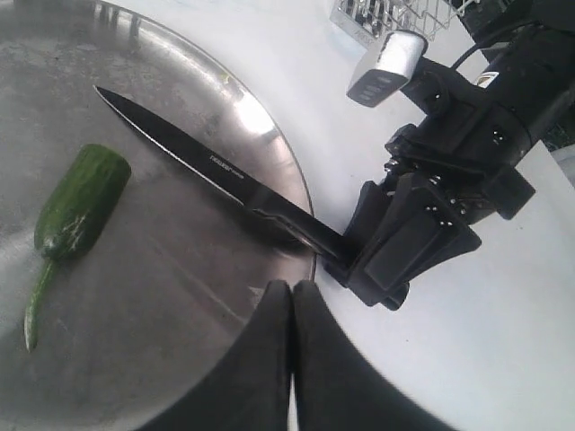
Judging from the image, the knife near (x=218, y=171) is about 18.2 centimetres long.
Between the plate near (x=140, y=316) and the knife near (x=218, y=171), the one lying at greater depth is the knife.
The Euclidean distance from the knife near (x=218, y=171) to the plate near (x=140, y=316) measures 9.2 centimetres.
